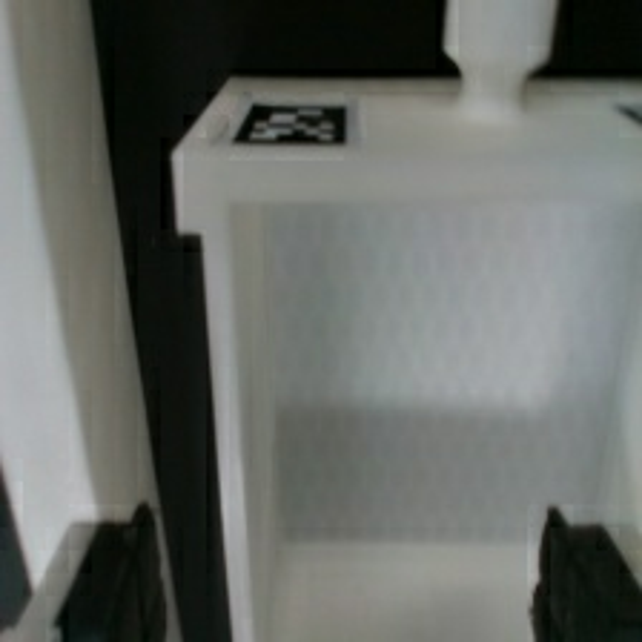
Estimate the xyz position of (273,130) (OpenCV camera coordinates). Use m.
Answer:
(-0.010, -0.019, 0.083)

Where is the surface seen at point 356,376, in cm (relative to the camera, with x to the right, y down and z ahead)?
(0.9, 1.0, 12.7)

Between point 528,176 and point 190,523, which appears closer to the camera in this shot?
point 528,176

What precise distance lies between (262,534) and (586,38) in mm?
102

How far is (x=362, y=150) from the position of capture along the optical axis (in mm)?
75

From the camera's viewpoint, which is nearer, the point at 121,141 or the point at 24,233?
the point at 24,233

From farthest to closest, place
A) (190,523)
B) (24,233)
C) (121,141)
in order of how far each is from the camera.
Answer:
1. (190,523)
2. (121,141)
3. (24,233)

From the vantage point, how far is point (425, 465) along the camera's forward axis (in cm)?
13.4

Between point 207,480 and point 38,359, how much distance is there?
0.052 m

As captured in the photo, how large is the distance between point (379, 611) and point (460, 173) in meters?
0.082

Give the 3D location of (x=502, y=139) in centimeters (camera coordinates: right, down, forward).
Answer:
(3.1, -1.7, 7.8)

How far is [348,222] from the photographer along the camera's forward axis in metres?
0.116

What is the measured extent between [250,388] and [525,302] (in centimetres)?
7.4

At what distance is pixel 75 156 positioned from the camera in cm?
10.4

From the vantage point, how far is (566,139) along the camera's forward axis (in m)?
0.078

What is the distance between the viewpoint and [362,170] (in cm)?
7.2

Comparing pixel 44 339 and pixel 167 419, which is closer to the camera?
pixel 44 339

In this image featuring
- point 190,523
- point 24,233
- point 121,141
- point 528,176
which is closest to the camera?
point 528,176

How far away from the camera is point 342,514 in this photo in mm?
139

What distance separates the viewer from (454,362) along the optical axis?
0.125 metres

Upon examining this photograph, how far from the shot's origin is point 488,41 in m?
0.080

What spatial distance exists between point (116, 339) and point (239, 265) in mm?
52

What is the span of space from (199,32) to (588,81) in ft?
0.302
